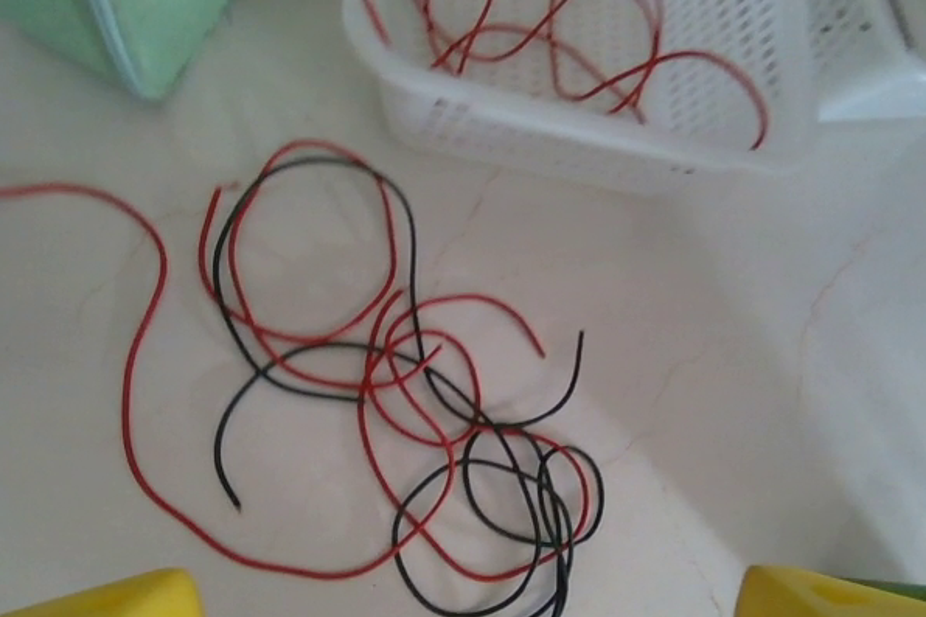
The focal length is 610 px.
> If you push the green pouch at column 137, row 42 toward the centre of the photo, on which side of it are you, right or left?
left
> If each half of the frame held a separate inventory, which half's inventory, left or right, would be missing the green pouch at column 137, row 42?
right
